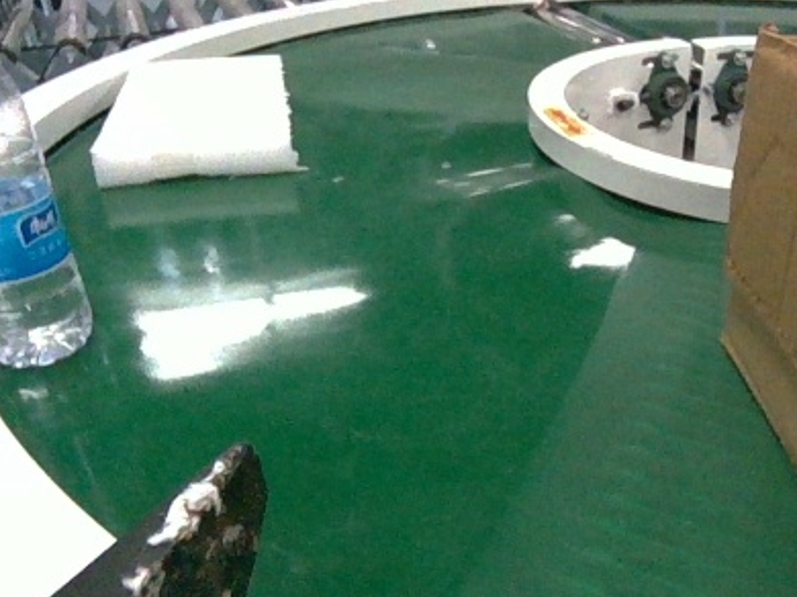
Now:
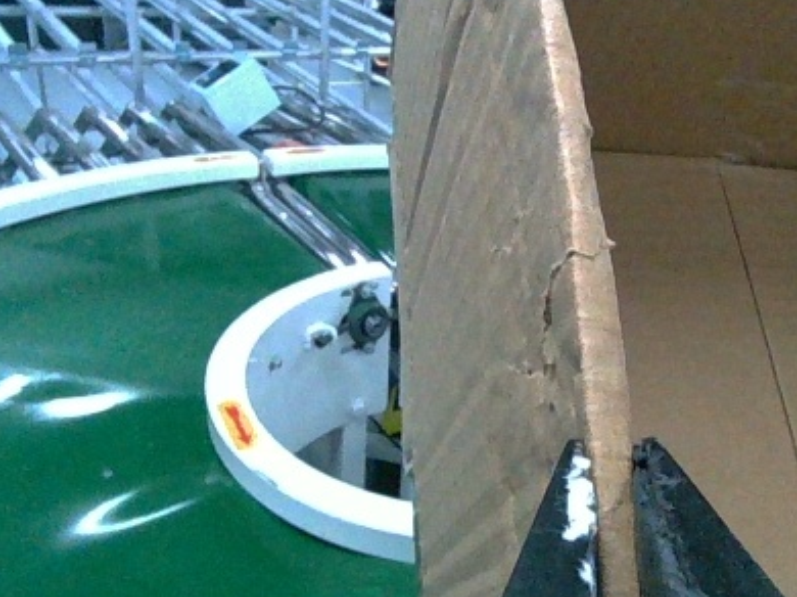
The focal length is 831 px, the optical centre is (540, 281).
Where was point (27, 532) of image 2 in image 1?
[388, 193]
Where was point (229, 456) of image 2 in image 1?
[559, 144]
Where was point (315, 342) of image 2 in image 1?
[618, 106]
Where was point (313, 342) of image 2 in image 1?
[616, 106]
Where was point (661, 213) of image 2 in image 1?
out of view
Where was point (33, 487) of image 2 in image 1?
[386, 168]
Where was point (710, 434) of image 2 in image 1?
out of view
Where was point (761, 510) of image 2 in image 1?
out of view
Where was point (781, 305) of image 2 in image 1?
out of view
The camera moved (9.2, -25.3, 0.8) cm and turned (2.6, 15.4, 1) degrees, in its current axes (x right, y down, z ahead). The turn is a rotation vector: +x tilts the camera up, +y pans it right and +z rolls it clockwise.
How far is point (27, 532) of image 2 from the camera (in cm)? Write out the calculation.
Same point in image 1: (388, 193)
Lens distortion: small
With the camera's turn undone = (388, 193) rotated by (-2.6, -15.4, -1) degrees = (139, 230)
Disparity in y = 230 − 532 = -302 px
Pixels from centre = 230 − 281 = -51 px
Depth = (focal length × move down − pixels from centre × move ahead) / disparity = (831 × (-25.3) − (-51) × 0.8) / (-302) = (-21024.3 − (-40.8)) / (-302) = -20983.5 / (-302) = 69.5 cm
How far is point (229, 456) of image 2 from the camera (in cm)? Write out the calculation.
Same point in image 1: (559, 144)
Lens distortion: small
With the camera's turn undone = (559, 144) rotated by (-2.6, -15.4, -1) degrees = (330, 181)
Disparity in y = 181 − 456 = -275 px
Pixels from centre = 181 − 281 = -100 px
Depth = (focal length × move down − pixels from centre × move ahead) / disparity = (831 × (-25.3) − (-100) × 0.8) / (-275) = (-21024.3 − (-80)) / (-275) = -20944.3 / (-275) = 76.2 cm
